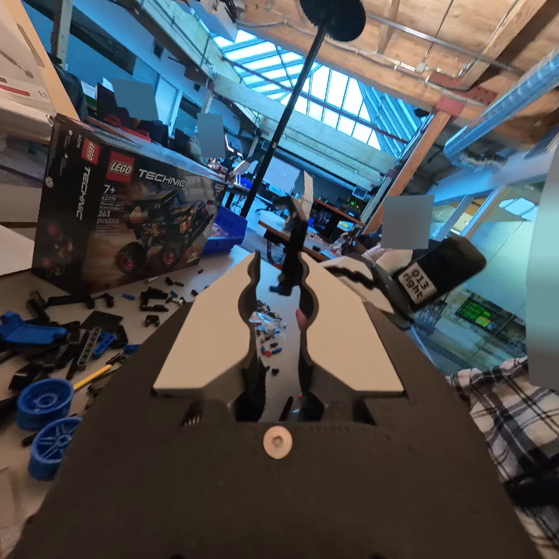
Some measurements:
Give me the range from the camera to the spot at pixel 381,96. 188.1 inches.
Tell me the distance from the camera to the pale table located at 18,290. 10.5 inches.
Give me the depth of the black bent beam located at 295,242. 5.7 inches.
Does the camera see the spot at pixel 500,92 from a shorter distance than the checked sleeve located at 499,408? No.
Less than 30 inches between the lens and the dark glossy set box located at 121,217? Yes.
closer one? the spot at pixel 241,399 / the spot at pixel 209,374 The spot at pixel 209,374.
